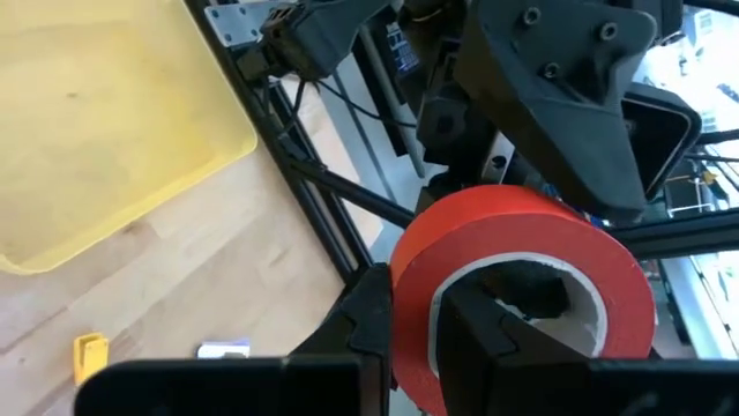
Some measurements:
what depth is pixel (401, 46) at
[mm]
690 mm
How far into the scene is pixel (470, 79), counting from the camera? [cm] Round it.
12 cm
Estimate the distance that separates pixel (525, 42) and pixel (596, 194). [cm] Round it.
6 cm
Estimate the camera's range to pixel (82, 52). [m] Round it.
0.35 m
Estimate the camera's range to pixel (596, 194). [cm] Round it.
8 cm
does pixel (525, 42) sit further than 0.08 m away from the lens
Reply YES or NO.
YES
